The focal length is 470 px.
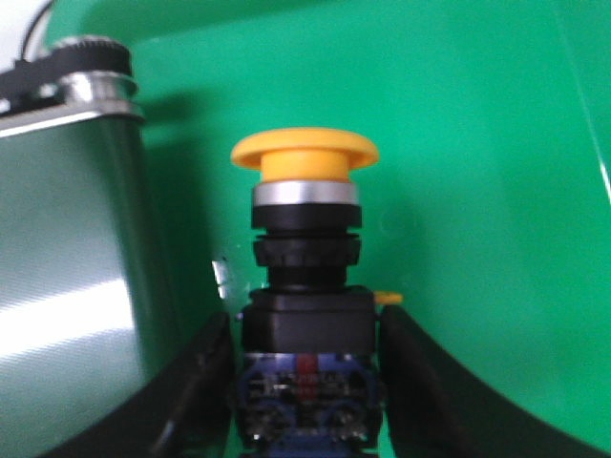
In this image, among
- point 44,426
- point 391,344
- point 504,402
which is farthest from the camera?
point 44,426

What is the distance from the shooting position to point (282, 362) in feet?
0.330

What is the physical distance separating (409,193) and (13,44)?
199mm

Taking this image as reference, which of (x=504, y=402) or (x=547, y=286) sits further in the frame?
(x=547, y=286)

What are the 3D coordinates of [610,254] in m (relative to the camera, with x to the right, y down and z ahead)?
(0.150, 0.018, 0.231)

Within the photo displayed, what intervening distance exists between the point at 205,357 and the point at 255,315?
18mm

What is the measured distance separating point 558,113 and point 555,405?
0.142m

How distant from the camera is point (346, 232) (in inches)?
4.41

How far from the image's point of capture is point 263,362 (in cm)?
10.1

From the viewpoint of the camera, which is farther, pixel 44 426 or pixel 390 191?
pixel 390 191

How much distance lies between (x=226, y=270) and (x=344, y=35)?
0.429ft

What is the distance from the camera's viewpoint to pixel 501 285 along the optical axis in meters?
0.228

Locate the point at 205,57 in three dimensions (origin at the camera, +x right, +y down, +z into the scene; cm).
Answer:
(-4.7, -7.7, 22.7)

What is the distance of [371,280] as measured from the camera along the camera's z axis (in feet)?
0.739

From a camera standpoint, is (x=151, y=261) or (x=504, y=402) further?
(x=151, y=261)

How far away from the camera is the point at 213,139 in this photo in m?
0.222

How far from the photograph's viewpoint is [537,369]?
0.224m

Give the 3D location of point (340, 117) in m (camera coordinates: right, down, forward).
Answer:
(0.019, -0.049, 0.232)

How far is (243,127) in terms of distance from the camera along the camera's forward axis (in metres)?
0.225

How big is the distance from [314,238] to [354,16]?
0.173 metres

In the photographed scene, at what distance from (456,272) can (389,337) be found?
139 millimetres

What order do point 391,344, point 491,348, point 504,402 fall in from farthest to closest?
point 491,348
point 391,344
point 504,402

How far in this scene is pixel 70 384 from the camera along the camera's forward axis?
5.82 inches
